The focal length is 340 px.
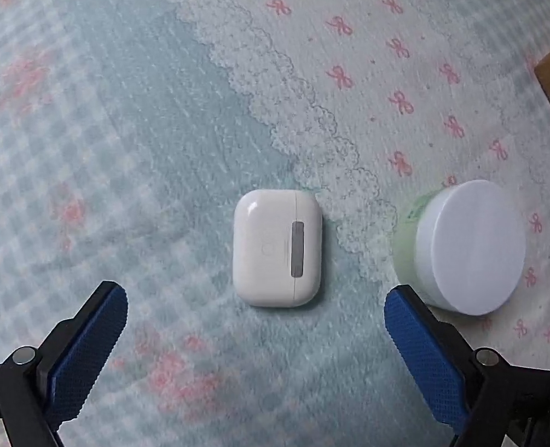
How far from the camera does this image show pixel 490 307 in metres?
0.145

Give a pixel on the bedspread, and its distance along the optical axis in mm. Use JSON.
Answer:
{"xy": [38, 132], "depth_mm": 165}

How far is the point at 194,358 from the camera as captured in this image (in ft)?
0.551

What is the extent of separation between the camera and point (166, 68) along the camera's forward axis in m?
0.174

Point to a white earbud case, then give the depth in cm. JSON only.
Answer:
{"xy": [276, 249], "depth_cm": 16.0}

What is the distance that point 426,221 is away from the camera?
15.2cm

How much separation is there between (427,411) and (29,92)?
1.089ft

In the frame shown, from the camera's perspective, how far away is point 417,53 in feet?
0.613

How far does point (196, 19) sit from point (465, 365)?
21.7 cm

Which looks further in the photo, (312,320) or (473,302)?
(312,320)

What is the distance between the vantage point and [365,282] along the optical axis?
0.180m

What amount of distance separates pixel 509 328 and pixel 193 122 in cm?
24.7

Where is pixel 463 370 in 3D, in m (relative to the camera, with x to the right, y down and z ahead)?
(0.047, 0.038, 0.069)

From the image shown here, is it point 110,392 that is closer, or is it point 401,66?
point 110,392

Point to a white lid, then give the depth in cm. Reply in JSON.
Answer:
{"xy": [470, 247], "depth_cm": 14.5}

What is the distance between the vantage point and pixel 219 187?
174 mm

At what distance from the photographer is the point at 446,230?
144 millimetres

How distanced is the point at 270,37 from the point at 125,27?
9.5 cm

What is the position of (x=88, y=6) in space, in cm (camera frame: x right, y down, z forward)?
(-12.9, -14.9, 17.2)
